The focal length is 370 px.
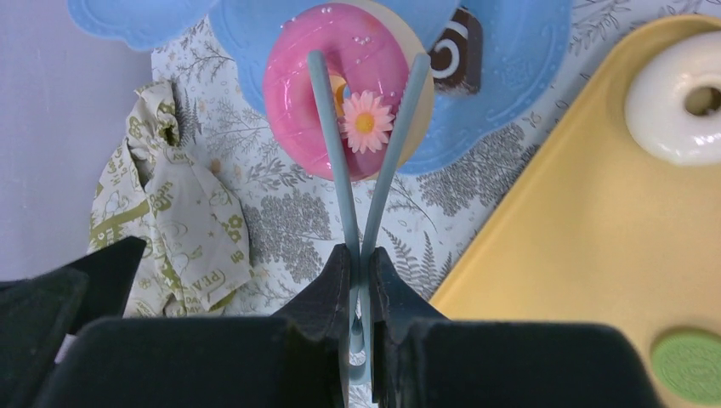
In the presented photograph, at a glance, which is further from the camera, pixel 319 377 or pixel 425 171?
pixel 425 171

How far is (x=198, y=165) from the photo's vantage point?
45.6 centimetres

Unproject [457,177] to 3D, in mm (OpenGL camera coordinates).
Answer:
(76, 25, -302)

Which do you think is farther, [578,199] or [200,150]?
[200,150]

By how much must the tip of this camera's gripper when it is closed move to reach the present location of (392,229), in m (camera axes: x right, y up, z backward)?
(0.027, -0.002, -0.193)

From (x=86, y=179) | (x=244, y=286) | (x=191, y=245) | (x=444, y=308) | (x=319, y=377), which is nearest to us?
(x=319, y=377)

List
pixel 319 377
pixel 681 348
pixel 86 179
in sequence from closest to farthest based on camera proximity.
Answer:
pixel 319 377, pixel 681 348, pixel 86 179

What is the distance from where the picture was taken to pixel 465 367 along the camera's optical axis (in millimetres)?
31

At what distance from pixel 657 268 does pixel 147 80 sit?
65.1 centimetres

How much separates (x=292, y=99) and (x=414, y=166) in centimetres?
18.0

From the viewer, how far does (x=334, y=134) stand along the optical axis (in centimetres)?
12.0

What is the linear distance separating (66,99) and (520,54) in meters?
0.576

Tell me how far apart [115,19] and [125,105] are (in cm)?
48.6

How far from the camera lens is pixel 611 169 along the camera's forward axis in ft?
0.785

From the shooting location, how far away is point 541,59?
0.800 ft

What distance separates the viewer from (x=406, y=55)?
4.86 inches

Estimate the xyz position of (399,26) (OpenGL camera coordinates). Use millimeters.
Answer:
(12, 63, -128)

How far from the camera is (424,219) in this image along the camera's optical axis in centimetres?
32.2

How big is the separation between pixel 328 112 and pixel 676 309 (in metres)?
0.255

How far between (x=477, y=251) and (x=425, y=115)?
0.608ft

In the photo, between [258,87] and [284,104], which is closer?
[284,104]

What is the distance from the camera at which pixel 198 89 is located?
1.574 ft

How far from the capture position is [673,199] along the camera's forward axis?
22.4 cm

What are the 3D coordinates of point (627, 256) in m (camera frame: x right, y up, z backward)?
(0.174, -0.032, -0.240)

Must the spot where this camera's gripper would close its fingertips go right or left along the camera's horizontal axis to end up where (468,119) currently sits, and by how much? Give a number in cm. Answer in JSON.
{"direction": "right", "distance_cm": 8.0}

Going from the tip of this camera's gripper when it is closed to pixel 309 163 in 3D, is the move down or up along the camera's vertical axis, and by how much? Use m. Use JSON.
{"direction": "up", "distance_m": 0.035}

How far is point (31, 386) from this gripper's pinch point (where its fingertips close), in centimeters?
15.0
